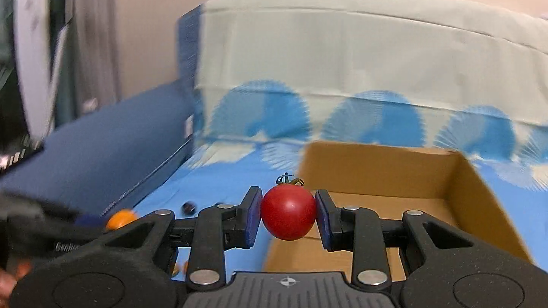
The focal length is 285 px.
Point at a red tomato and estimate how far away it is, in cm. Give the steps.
Position in the image: (288, 212)
Edges: (268, 191), (311, 228)
Size in pixels = sqrt((311 - 268)^2 + (228 - 191)^2) = 57 px
Physical size ≈ 2.8 cm
Distance = focal length * physical size / size in pixels = 285 * 2.8 / 57 = 14.0 cm
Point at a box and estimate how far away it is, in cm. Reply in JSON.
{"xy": [482, 200], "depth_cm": 33.4}
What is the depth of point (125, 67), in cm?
102.9
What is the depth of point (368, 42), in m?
0.668
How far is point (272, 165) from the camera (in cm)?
65.9
